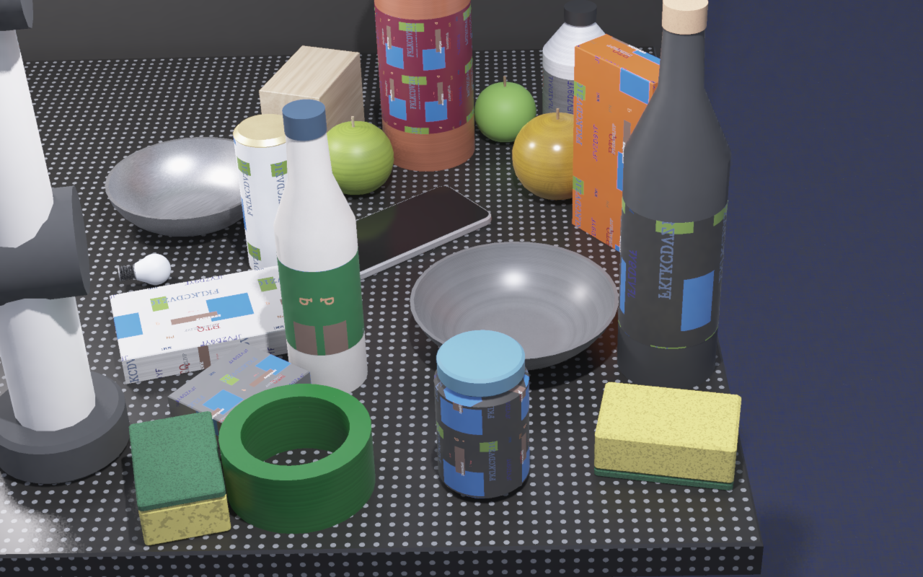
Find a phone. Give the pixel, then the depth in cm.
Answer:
(415, 228), 137.5 cm

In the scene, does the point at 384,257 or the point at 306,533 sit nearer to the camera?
the point at 306,533

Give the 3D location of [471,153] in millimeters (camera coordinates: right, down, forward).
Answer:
(10, -129, 1496)

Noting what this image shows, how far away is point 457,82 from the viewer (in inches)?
56.51

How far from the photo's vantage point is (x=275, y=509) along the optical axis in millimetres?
1056

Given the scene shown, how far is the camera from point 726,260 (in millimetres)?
2565

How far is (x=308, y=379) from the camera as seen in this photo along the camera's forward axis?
117.5cm

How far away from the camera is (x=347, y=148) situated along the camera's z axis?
1.40 m

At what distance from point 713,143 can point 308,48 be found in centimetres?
55.5

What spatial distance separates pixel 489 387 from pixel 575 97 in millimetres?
371

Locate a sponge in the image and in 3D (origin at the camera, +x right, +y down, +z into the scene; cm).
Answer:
(667,435), at (14.3, 10.2, 108.2)

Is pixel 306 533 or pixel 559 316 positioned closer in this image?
pixel 306 533

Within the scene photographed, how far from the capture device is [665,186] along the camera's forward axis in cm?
108.7

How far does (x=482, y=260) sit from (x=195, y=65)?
54.0cm

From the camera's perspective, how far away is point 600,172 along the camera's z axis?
1.33 metres

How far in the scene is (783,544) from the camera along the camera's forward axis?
2.01 m

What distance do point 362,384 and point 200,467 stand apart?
0.17 m

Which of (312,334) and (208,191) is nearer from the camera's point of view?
(312,334)

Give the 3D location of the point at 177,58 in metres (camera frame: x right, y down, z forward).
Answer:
(-0.309, -0.249, 1.695)
